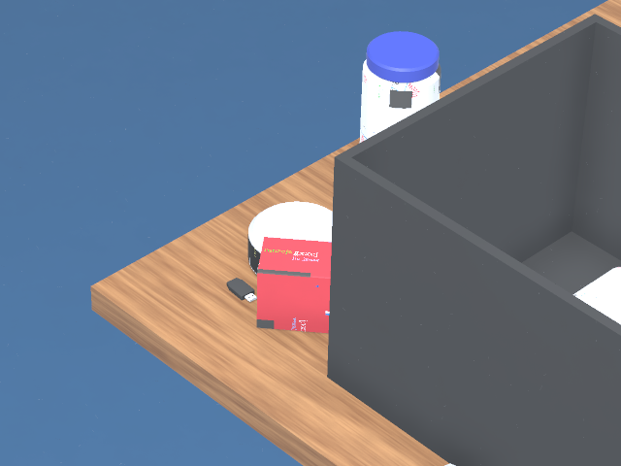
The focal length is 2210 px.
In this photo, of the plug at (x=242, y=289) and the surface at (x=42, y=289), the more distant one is the surface at (x=42, y=289).
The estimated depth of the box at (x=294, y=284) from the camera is 5.9 feet.
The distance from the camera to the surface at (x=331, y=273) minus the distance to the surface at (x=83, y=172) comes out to -5.6 feet.
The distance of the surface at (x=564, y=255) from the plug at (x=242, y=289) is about 0.9 feet.
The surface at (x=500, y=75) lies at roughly 5.7 feet from the camera.
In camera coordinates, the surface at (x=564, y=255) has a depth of 6.3 feet.
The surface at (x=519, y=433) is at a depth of 5.3 feet.
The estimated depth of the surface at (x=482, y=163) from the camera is 5.9 feet.
